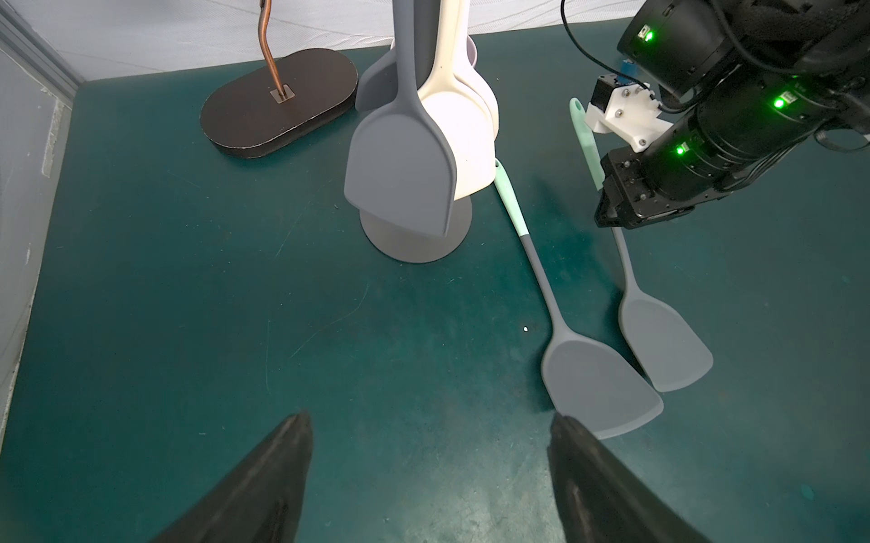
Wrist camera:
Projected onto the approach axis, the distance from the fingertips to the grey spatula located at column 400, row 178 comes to 18 centimeters.
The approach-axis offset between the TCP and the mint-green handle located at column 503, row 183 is 33 centimeters.
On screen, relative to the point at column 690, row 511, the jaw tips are higher.
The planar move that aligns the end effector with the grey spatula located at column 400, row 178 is 2 centimeters left and 4 centimeters up.
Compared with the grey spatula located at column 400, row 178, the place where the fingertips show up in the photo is lower.
